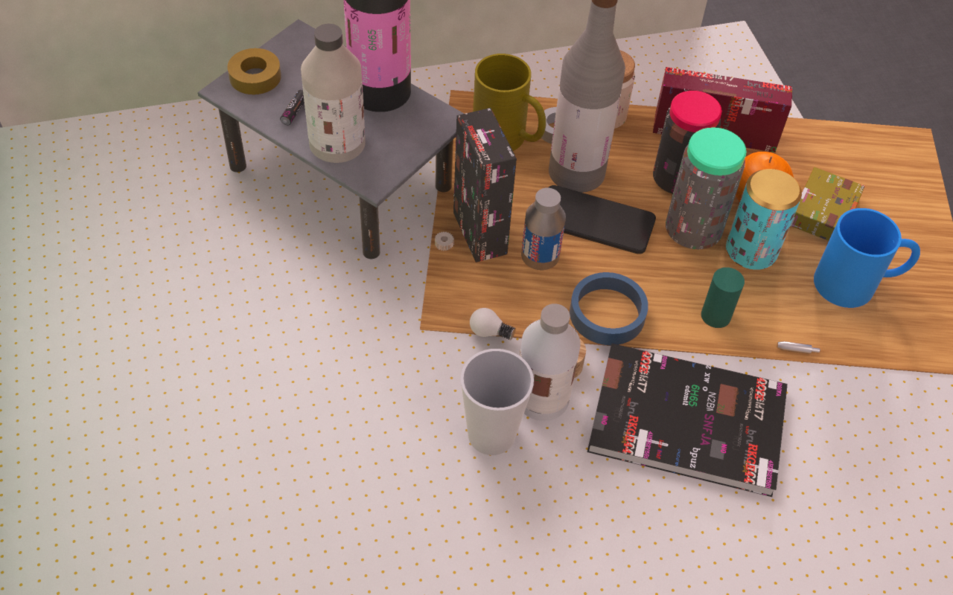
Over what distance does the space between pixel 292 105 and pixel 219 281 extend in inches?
9.12

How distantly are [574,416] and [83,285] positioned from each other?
612mm

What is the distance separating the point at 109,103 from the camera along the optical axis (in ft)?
5.647

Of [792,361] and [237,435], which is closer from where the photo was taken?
[237,435]

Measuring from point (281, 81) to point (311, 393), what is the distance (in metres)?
0.400

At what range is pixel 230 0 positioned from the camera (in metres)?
1.629

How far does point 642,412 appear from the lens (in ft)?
4.186

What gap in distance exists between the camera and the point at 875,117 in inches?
108.41

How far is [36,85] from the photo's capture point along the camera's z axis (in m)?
1.660

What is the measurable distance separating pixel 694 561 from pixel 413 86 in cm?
66.1

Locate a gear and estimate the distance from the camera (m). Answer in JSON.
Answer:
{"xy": [442, 238], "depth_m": 1.430}

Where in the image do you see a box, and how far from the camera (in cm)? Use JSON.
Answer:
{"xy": [738, 103], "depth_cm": 149.4}

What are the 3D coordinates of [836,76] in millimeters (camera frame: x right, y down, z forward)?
(900, -554, 2837)

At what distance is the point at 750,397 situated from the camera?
1293 millimetres

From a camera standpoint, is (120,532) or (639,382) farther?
(639,382)

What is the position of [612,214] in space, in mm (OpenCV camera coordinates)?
(175, -107, 1461)

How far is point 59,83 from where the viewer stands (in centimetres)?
166.8

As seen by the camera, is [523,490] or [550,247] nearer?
[523,490]

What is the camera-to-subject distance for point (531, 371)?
3.893ft
